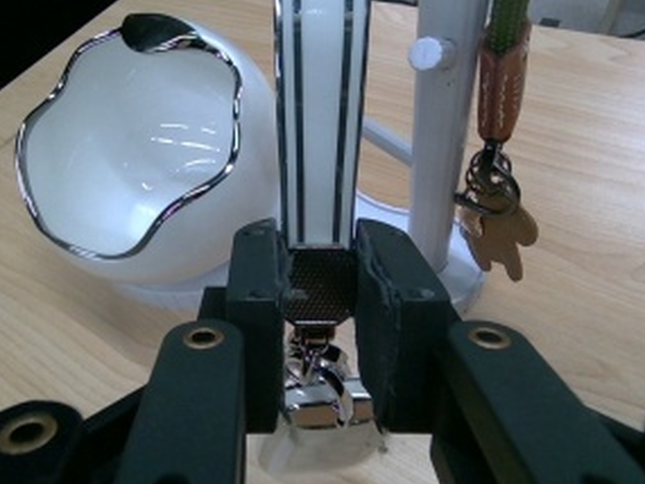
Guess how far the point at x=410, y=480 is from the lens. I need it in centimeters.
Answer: 20.7 cm or so.
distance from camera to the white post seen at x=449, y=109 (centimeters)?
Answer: Its depth is about 16.9 cm.
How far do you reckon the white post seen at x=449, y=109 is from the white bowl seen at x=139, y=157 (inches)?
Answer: Close to 7.5 in.
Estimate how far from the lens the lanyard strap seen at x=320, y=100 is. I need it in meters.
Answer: 0.085 m.
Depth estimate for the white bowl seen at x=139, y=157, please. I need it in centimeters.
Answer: 28.5 cm.
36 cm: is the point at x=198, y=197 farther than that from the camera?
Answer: No.
